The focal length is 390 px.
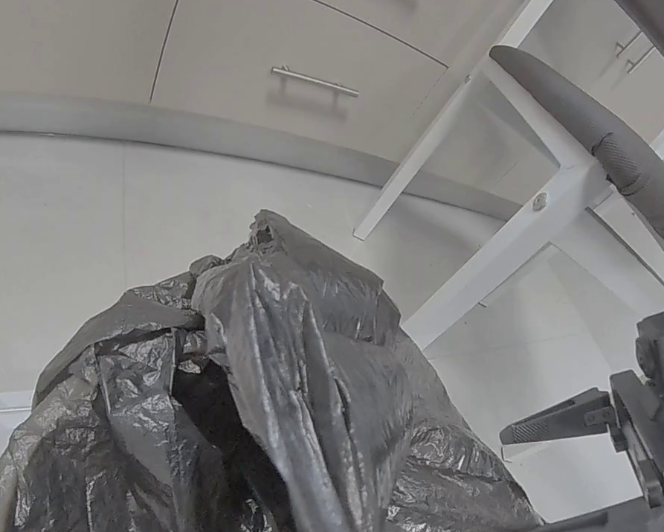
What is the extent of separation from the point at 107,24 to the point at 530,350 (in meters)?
1.007

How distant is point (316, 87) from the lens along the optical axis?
2.006 feet

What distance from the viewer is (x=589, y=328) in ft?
3.601

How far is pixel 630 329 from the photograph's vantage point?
3.305 ft

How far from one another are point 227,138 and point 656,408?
2.282 feet

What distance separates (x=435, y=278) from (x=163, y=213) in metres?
0.545

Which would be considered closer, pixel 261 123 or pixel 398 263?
pixel 261 123

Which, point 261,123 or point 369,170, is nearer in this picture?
point 261,123

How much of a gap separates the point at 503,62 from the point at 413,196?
583mm

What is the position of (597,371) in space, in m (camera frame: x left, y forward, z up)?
(-0.788, 0.955, -0.293)

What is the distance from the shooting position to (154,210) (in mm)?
562

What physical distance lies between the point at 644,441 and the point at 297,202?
2.212ft

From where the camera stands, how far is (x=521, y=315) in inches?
35.96

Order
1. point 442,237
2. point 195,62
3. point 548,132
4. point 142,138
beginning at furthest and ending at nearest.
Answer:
point 442,237, point 142,138, point 195,62, point 548,132

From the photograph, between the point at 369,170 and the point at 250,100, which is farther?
the point at 369,170

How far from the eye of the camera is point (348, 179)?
34.21 inches

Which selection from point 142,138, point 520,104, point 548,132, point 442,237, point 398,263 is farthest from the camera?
point 442,237

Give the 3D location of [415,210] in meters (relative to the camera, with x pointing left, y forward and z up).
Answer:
(-0.206, 0.953, 0.140)

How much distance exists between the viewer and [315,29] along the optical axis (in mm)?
529

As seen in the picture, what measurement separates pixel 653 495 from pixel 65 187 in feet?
2.263

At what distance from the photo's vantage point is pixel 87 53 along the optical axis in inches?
17.82

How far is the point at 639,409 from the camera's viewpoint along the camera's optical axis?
0.479ft

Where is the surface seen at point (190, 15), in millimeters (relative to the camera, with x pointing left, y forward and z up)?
(189, 462, 336)
